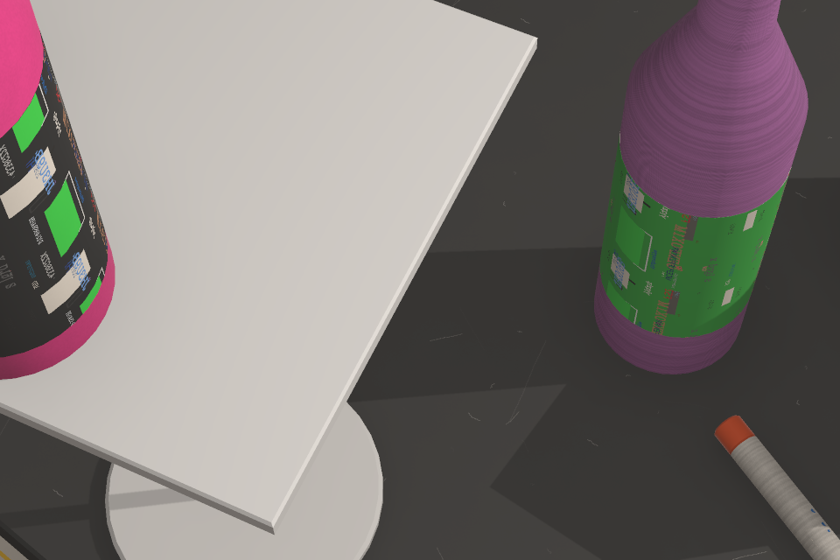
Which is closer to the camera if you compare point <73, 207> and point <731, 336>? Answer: Point <73, 207>
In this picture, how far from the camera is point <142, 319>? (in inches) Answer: 22.1 in
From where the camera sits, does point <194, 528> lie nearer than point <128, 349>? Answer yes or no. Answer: No
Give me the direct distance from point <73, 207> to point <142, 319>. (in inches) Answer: 2.5 in
